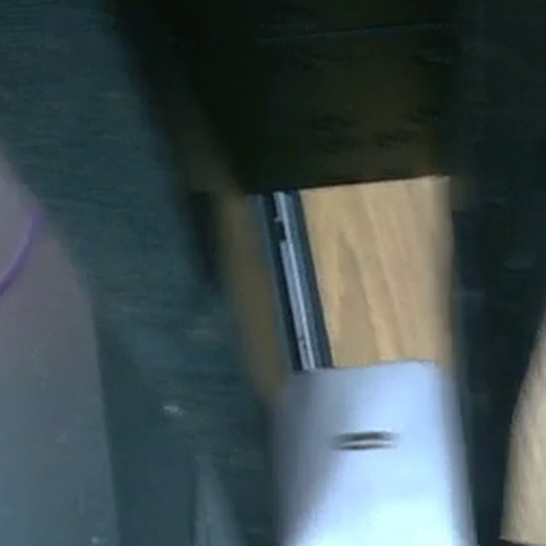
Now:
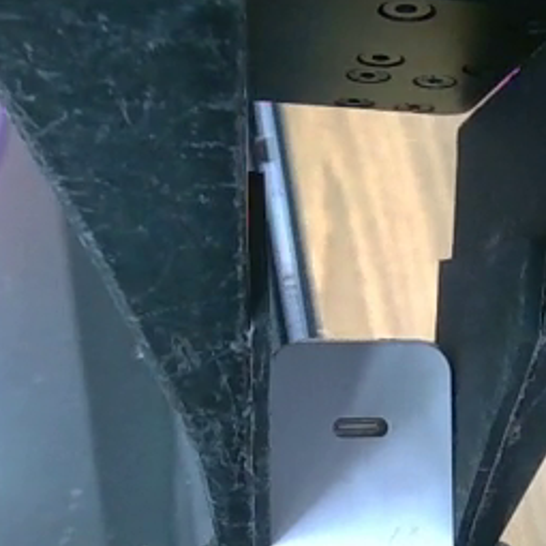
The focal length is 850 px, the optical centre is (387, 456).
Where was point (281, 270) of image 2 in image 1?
[299, 330]
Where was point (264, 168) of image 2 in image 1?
[282, 245]
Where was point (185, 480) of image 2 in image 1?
[205, 520]
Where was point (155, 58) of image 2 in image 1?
moved
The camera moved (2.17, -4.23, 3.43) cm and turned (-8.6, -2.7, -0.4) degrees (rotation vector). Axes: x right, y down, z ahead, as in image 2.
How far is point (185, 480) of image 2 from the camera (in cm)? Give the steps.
Match in image 1: (205, 520)
Lens distortion: small
Without the rotation = (205, 520) rotated by (8.6, 2.7, 0.4) degrees = (247, 391)
Disparity in y = 391 - 480 = -89 px
Pixels from centre = 391 - 456 = -65 px
Depth = (focal length * move down - pixels from centre * move ahead) / disparity = (850 * (-4.23) - (-65) * 3.43) / (-89) = (-3595.5 - (-222.95)) / (-89) = -3372.55 / (-89) = 37.9 cm
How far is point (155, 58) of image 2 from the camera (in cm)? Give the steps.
Match in image 1: it moved, so can't triangulate
Estimated depth ≈ 6.3 cm
